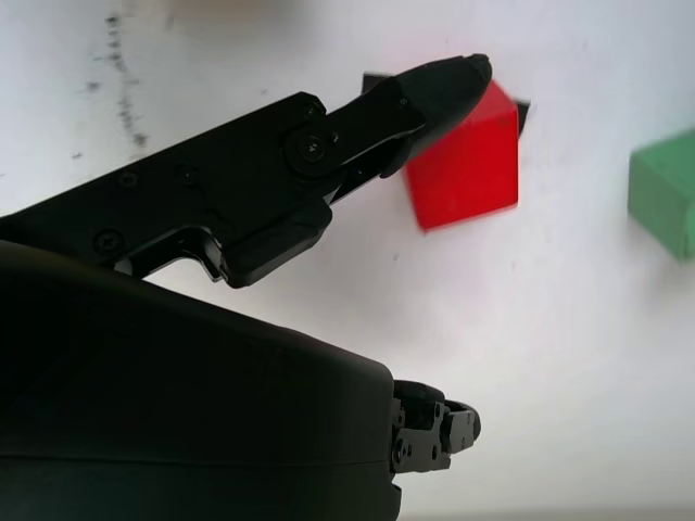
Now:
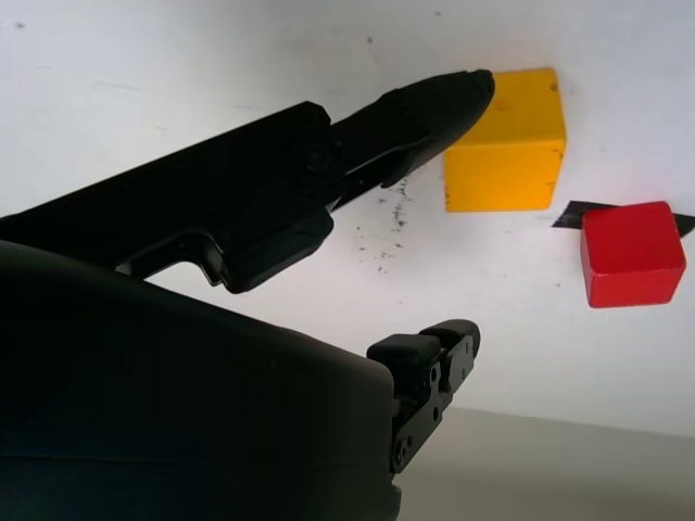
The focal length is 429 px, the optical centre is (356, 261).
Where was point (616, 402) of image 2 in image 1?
[510, 453]
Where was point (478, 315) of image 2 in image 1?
[308, 325]
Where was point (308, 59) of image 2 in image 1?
out of view
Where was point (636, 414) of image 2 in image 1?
[535, 468]
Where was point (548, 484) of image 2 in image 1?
out of view
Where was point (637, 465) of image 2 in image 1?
out of view
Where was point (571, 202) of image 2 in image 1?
[366, 79]
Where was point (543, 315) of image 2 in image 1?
[390, 313]
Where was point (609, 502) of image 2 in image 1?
out of view
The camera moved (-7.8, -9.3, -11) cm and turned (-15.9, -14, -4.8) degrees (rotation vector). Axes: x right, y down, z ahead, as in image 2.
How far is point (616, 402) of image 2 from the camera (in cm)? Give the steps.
Match in image 1: (510, 453)
Lens distortion: small
Corrected for the turn = (510, 453) rotated by (15.9, 14, 4.8) degrees = (609, 353)
Shift in y = 353 - 402 = -49 px
Pixels from centre = 353 - 261 = 92 px
Depth = (focal length · move down - pixels from centre · move ahead) / shift = (429 · (-9.3) - 92 · (-11)) / (-49) = (-3989.7 - (-1012)) / (-49) = -2977.7 / (-49) = 60.8 cm
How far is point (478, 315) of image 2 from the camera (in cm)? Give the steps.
Match in image 1: (308, 325)
Lens distortion: small
Corrected for the turn = (308, 325) rotated by (15.9, 14, 4.8) degrees = (414, 205)
Shift in y = 205 - 315 = -110 px
Pixels from centre = 205 - 261 = -56 px
Depth = (focal length · move down - pixels from centre · move ahead) / shift = (429 · (-9.3) - (-56) · (-11)) / (-110) = (-3989.7 - 616) / (-110) = -4605.7 / (-110) = 41.9 cm
